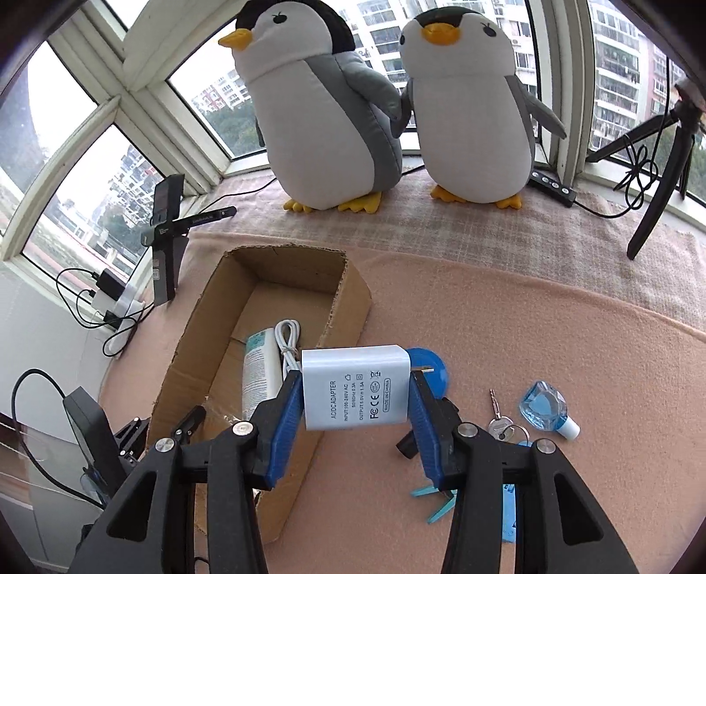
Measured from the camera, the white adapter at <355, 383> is 4 inches away.
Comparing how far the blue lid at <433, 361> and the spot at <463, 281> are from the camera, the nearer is the blue lid at <433, 361>.
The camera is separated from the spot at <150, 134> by 15 inches.
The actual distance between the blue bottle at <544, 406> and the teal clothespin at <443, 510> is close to 4 inches.
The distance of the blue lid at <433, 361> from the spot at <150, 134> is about 27 inches.
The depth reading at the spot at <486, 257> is 9 inches.
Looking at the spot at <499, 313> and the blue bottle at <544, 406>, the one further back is the spot at <499, 313>.
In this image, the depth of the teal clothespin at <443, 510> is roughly 6 inches.
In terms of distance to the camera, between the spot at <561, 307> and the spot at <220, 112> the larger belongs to the spot at <220, 112>.
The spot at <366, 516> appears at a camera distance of 7 inches.
